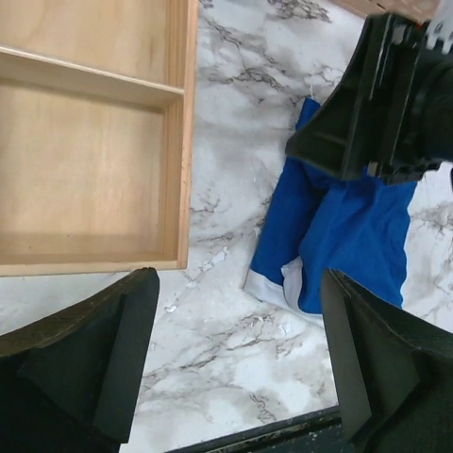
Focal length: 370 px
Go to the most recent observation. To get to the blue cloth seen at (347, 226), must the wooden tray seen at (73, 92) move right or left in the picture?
right
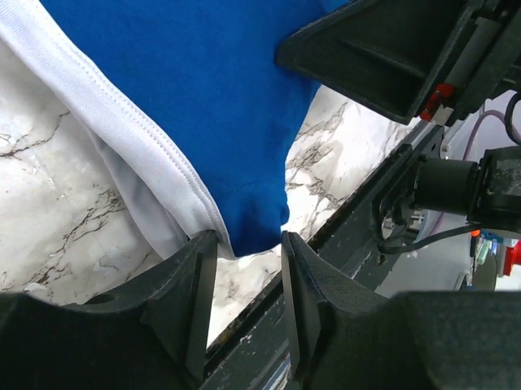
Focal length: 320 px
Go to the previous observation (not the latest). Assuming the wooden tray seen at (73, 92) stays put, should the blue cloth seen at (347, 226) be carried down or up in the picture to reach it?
up
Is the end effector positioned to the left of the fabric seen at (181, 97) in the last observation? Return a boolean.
false
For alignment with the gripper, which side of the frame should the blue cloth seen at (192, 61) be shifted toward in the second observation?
right
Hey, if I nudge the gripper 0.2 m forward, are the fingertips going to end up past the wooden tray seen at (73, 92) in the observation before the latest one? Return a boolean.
true
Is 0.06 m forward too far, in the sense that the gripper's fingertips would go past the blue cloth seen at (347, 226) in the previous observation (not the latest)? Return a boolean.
false
